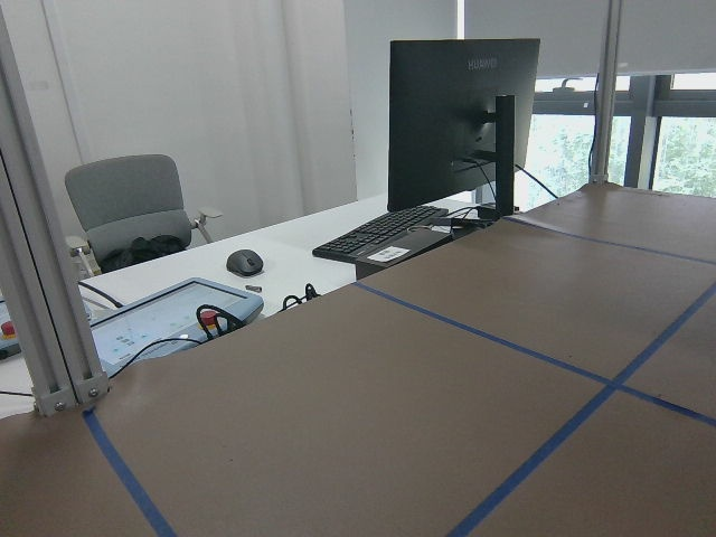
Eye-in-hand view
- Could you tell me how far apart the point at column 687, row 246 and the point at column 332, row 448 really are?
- They're about 70.2 cm apart.
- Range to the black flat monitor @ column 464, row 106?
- Its depth is about 107.5 cm.
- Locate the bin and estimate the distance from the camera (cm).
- I don't see the bin anywhere in the frame.
